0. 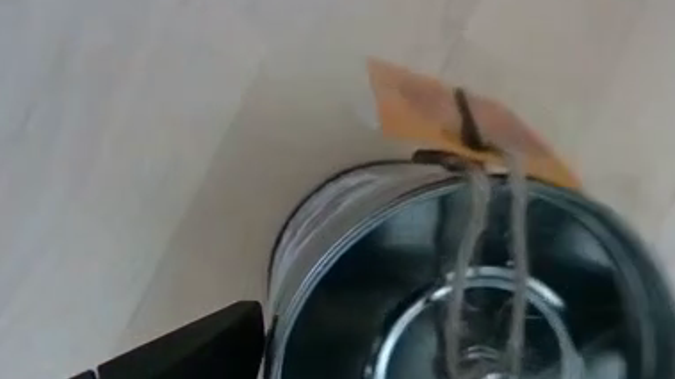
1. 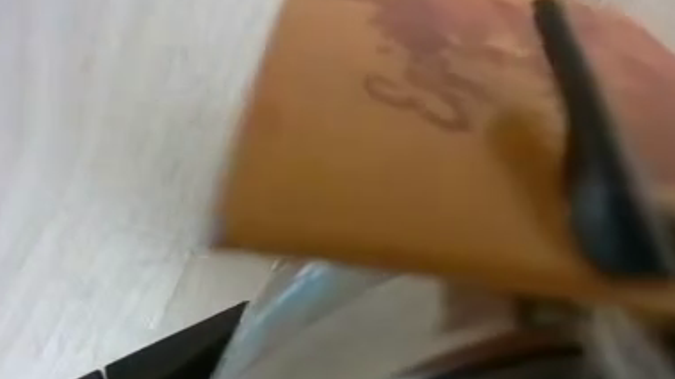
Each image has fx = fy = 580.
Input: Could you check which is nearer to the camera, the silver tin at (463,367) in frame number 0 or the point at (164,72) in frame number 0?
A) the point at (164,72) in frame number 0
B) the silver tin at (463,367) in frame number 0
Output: B
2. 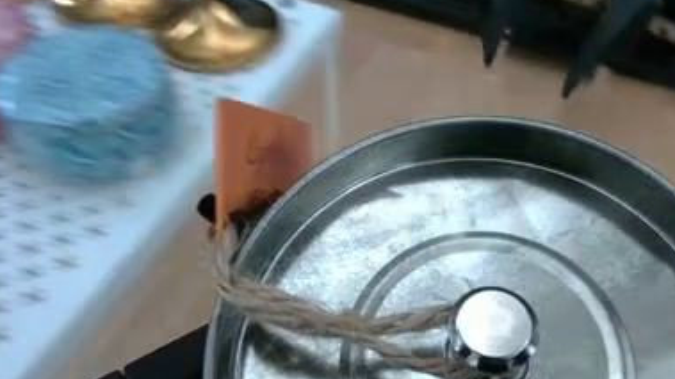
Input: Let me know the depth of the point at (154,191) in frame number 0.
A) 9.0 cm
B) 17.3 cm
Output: B
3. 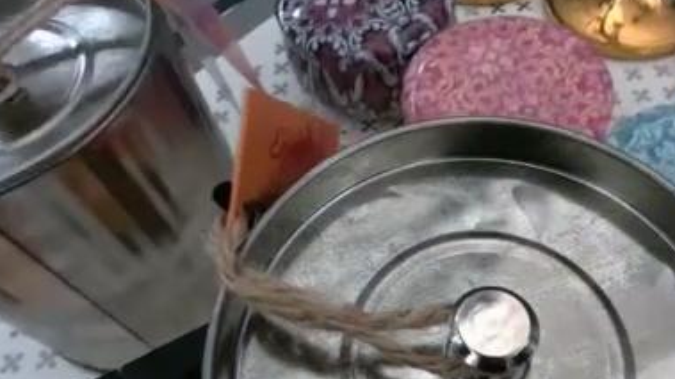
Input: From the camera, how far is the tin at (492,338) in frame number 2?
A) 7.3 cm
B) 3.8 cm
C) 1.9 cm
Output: A
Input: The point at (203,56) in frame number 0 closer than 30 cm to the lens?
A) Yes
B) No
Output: A
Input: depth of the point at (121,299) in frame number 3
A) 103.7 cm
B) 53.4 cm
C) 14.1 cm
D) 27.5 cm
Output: C
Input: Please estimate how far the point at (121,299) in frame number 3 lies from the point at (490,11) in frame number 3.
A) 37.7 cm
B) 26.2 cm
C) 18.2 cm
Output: C
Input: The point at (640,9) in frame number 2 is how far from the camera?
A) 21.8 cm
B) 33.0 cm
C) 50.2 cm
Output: B
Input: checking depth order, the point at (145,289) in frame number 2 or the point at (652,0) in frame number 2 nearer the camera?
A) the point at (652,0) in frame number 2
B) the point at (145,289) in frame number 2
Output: A
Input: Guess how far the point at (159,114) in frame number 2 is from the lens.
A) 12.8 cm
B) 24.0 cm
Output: B
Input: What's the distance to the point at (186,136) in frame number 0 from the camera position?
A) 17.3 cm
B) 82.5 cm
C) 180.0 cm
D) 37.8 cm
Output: A
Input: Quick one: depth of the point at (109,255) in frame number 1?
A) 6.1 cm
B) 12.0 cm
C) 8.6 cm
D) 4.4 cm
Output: B
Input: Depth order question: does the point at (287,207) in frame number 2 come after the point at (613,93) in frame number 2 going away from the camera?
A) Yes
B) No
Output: B
